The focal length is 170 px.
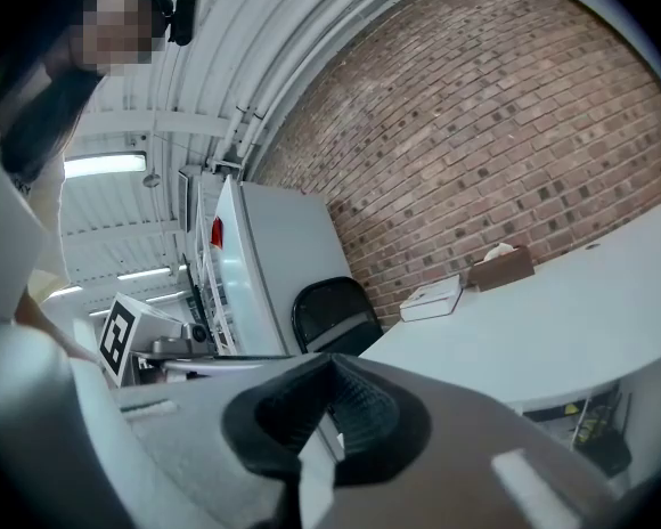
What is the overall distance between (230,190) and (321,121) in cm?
90.2

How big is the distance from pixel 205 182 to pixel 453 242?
2411 millimetres

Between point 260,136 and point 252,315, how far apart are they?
1938mm

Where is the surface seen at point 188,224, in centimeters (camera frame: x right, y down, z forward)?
(-224.7, -66.0, 225.1)

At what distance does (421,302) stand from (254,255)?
0.609 metres

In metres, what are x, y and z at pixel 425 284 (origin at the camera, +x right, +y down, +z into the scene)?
(0.448, 0.092, 0.743)

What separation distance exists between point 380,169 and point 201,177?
1.982 metres

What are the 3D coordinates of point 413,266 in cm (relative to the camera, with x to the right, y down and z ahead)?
(39.7, 0.6, 77.7)

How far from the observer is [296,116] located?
1.218 metres

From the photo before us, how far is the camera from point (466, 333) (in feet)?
1.004

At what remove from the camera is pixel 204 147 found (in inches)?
60.75

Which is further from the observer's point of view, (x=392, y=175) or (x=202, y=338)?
(x=392, y=175)

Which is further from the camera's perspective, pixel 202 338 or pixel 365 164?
pixel 365 164

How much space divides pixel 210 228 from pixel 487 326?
1.519m

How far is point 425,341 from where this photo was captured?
364 mm

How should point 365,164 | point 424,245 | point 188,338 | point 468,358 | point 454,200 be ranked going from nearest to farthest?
point 188,338 → point 468,358 → point 454,200 → point 424,245 → point 365,164

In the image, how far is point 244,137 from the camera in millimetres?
1346

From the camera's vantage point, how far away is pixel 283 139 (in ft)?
4.548

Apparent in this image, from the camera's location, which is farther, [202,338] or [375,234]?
[375,234]

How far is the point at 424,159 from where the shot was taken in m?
0.658

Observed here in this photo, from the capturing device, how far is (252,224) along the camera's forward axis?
650 mm

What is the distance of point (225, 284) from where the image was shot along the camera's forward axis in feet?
2.825

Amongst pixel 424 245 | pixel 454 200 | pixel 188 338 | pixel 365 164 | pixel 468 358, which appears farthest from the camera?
pixel 365 164
